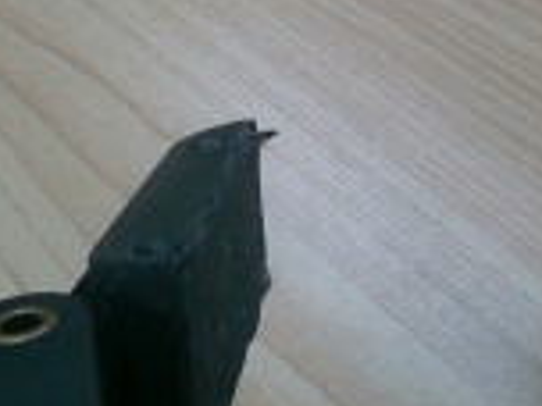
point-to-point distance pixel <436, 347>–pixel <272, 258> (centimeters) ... 3.7
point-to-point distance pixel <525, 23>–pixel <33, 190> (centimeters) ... 11.6
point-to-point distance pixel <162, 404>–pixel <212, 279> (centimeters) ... 1.2
